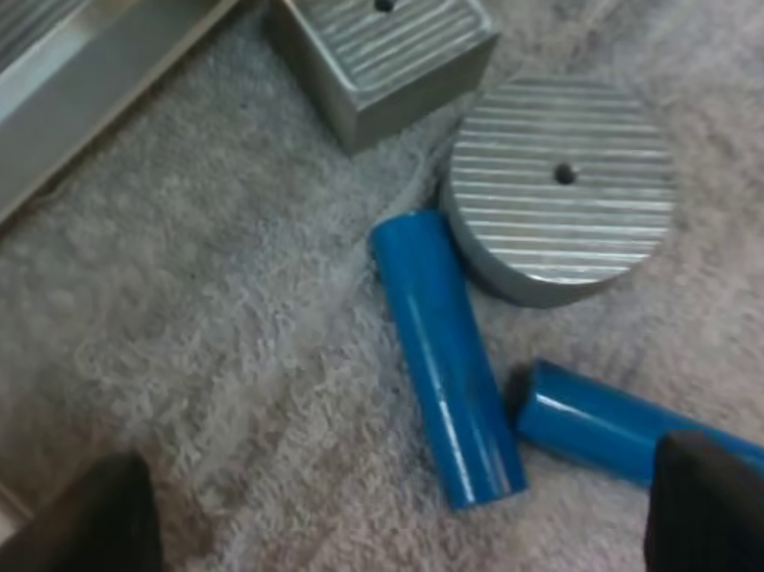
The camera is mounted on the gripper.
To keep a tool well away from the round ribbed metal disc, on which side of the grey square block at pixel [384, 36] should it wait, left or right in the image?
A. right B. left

B

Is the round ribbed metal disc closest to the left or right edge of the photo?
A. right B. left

A

